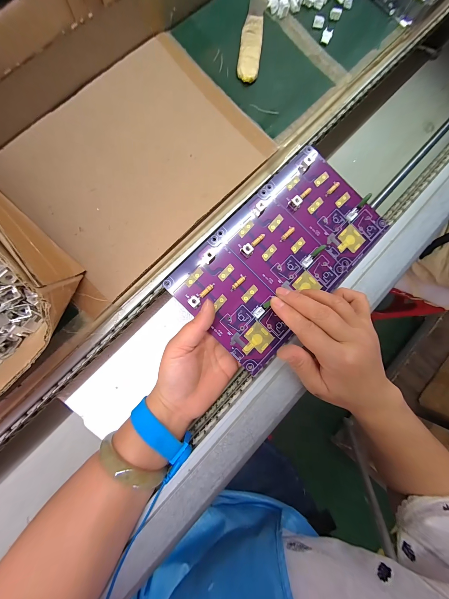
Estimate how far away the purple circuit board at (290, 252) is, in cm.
25.4
